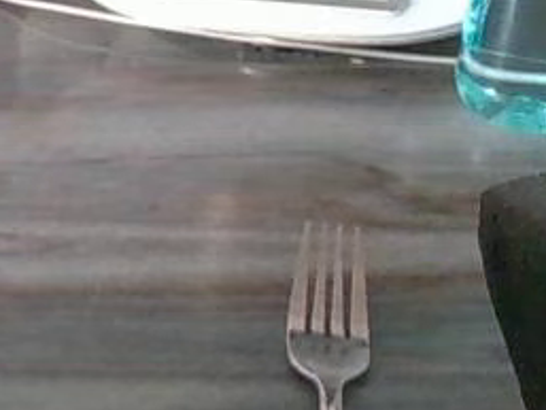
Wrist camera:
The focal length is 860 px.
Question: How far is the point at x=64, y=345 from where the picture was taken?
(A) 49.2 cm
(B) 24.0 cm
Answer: B

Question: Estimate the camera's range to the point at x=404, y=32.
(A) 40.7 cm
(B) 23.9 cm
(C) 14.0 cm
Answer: A

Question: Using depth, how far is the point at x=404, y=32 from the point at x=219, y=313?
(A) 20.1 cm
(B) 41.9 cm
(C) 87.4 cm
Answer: A

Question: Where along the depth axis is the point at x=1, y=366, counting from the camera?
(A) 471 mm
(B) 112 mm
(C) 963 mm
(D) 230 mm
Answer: D

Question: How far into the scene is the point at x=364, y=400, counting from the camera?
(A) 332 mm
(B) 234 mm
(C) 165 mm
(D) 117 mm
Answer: B

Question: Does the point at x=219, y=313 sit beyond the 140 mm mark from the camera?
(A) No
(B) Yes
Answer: B

